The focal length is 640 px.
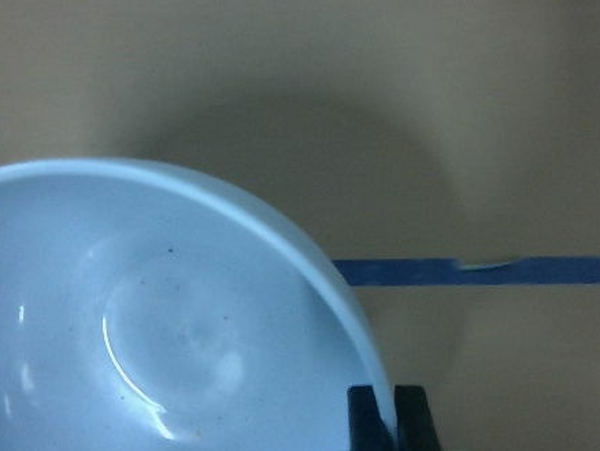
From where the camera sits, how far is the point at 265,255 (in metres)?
0.189

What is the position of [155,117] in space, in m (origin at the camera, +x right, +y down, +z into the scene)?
(-0.052, -0.039, 0.229)

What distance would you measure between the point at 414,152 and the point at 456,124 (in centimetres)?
1.7

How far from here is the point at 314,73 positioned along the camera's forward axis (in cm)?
21.5

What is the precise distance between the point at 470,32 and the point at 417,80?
0.023 m

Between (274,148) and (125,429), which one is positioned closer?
(125,429)

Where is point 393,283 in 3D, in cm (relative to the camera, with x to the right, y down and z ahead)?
(3.3, 2.0, 22.6)

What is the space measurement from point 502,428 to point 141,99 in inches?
6.93

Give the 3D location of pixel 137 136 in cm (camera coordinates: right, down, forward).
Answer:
(-5.8, -3.2, 23.2)

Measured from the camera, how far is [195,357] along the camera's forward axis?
205 mm

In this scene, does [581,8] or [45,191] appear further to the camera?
[581,8]

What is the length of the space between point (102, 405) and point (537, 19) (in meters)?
0.183

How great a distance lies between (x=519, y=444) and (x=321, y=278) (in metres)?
0.124

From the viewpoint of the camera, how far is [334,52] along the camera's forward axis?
0.698ft

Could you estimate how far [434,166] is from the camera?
0.705ft

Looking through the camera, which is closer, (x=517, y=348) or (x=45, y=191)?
(x=45, y=191)

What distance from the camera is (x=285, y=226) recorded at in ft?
0.576

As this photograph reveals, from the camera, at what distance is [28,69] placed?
0.234m

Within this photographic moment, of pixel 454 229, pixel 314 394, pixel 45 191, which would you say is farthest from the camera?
pixel 454 229

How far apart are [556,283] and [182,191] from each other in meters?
0.132

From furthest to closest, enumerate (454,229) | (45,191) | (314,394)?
(454,229) > (314,394) > (45,191)

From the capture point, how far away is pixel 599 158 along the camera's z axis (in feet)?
0.671

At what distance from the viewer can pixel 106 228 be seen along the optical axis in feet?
0.608
